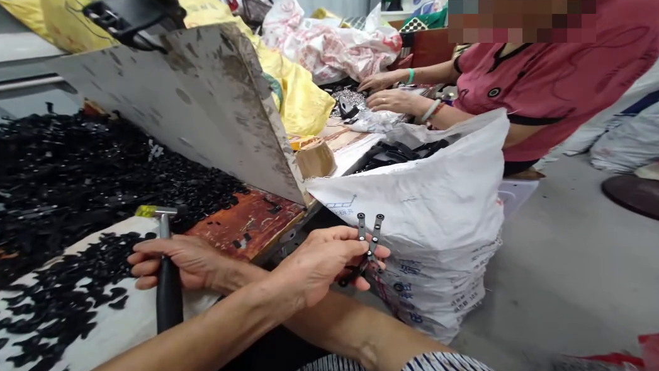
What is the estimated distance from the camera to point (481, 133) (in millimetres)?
305

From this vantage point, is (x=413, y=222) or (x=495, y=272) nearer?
(x=413, y=222)

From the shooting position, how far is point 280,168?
273mm

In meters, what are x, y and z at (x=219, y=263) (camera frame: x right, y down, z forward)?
(-0.132, 0.124, 0.231)

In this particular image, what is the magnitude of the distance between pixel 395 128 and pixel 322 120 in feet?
0.708

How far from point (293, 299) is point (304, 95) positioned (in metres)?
0.592

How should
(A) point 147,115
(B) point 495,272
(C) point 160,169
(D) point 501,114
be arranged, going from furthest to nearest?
(B) point 495,272 → (C) point 160,169 → (A) point 147,115 → (D) point 501,114

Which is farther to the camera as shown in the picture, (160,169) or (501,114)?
(160,169)

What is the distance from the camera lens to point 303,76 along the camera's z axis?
63.1 cm

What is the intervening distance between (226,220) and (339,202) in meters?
0.212

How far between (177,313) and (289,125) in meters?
0.500

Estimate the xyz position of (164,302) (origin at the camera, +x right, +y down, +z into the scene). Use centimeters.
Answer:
(-17.2, 16.2, 19.9)

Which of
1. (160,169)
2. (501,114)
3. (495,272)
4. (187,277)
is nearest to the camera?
(187,277)

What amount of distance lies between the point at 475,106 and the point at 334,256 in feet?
2.091

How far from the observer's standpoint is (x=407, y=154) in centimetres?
43.4

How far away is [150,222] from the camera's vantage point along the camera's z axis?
0.336m

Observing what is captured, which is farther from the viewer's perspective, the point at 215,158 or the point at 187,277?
the point at 215,158

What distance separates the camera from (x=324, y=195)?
38.0cm

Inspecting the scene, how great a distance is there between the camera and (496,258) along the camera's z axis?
36.53 inches

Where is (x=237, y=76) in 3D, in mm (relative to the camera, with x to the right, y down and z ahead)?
(-79, -125, 165)

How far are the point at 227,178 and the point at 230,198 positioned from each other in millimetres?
71

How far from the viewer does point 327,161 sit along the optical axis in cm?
38.9

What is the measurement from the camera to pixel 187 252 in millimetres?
228
